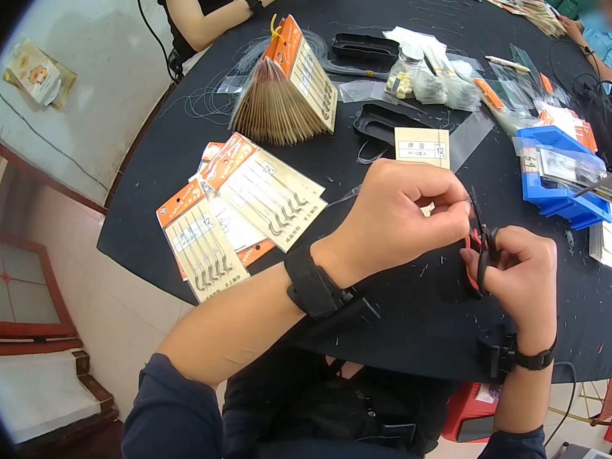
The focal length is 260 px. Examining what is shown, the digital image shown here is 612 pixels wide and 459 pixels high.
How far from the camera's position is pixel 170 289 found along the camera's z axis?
0.28 m

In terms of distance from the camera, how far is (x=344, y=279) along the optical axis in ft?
0.67

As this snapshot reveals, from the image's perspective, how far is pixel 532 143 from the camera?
25.9 cm

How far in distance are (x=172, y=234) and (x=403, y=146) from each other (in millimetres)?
293

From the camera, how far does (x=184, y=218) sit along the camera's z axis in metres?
0.29

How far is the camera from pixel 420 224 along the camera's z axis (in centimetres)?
17.0

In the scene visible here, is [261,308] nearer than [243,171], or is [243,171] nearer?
[261,308]

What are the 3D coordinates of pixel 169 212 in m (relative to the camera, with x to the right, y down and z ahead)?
(-0.172, -0.022, 0.294)

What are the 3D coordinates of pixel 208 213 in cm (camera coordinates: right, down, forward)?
(-11.5, -1.9, 29.2)

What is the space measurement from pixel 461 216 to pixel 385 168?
0.06 meters

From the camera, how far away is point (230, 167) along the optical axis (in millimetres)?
299

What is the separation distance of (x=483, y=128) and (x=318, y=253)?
13.02 inches

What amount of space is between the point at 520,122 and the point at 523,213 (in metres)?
0.16

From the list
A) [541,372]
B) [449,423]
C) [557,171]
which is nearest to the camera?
[541,372]

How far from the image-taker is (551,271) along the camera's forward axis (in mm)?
161

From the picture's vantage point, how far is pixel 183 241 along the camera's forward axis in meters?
0.29

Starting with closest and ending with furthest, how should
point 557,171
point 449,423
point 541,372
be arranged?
point 541,372
point 557,171
point 449,423

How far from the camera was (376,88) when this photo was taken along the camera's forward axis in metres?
0.34

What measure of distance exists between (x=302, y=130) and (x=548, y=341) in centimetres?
36.9

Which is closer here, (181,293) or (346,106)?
(181,293)

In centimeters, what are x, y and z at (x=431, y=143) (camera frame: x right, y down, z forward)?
(14.6, -10.4, 27.3)

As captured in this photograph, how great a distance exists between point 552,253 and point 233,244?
13.09 inches

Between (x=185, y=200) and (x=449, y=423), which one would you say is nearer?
(x=185, y=200)
